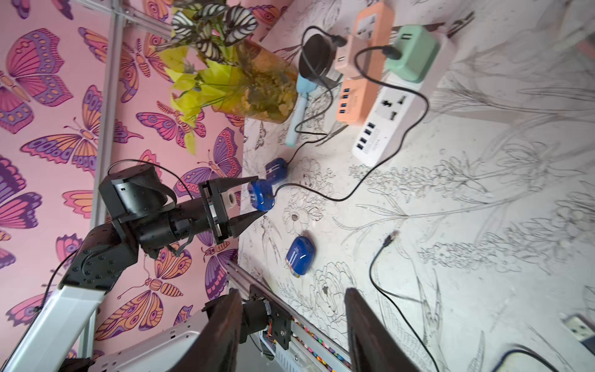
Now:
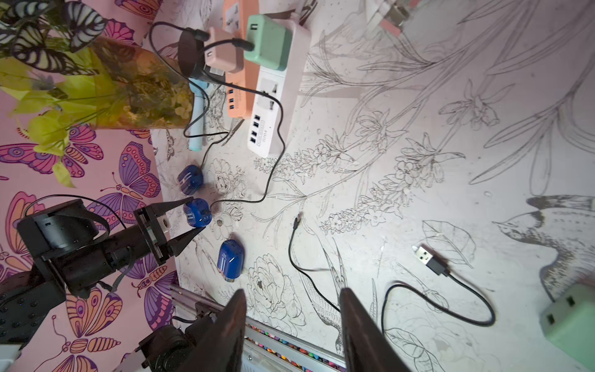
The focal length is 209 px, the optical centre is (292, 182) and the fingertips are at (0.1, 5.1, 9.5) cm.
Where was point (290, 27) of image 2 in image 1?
[440, 40]
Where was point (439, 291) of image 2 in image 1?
out of view
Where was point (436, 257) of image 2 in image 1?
out of view
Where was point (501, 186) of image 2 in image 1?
out of view
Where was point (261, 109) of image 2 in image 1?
[378, 118]
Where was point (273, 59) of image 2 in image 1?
[415, 71]
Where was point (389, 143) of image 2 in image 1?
[549, 182]
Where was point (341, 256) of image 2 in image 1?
[441, 292]
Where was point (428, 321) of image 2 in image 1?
out of view
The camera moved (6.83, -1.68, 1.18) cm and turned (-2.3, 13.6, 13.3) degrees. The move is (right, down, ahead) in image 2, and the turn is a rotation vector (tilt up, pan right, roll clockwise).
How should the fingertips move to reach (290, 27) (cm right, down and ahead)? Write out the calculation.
In image 1: (440, 40)
Lens distortion: small
With the camera's turn undone = (440, 40) rotated by (2.3, -13.6, -13.3) degrees = (346, 21)
Shift in x = 346 - 290 = 56 px
Pixels from centre = 346 - 292 = 54 px
Depth = (focal length * move right - pixels from centre * move ahead) / shift = (209 * 6.83 - 54 * 1.18) / 56 = (1427.47 - 63.72) / 56 = 1363.75 / 56 = 24.4 cm
Right of the camera: about -0.2 cm
Down from the camera: about -16.8 cm
From the fingertips = (right, down, depth) - fingertips = (-0.2, -16.8, 24.4) - (0.1, 5.1, 9.5) = (-0.3, -21.9, 14.9) cm
Is that point where the fingertips would close? no
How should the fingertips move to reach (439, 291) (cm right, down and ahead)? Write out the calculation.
In image 1: out of view, so can't triangulate
Depth: about 20.4 cm
Right of the camera: about 14.4 cm
Down from the camera: about 10.0 cm
From the fingertips = (right, down, depth) - fingertips = (14.4, 10.0, 20.4) - (0.1, 5.1, 9.5) = (14.3, 4.9, 10.9) cm
Is that point where the fingertips would close? no
